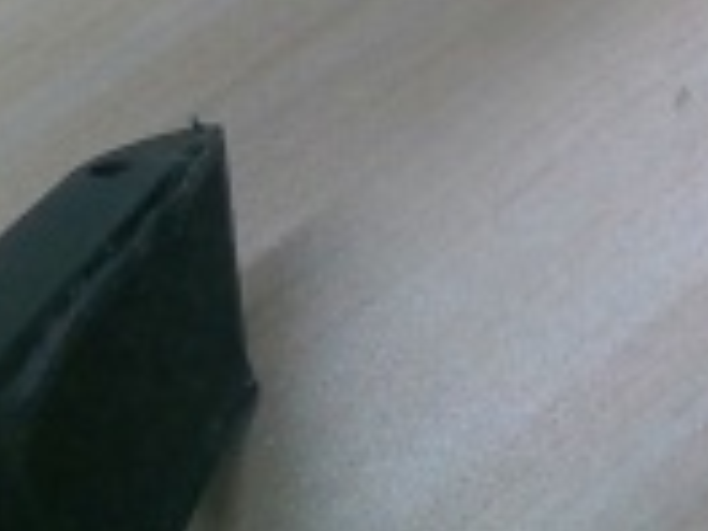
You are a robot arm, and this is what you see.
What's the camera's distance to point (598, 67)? 11.8 cm.
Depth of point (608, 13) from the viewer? 12.1 cm.
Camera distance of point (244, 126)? 12.1 cm.
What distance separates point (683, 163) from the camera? 11.3 cm.
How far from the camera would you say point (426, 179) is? 11.6 cm.
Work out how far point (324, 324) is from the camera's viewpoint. 11.2 cm.
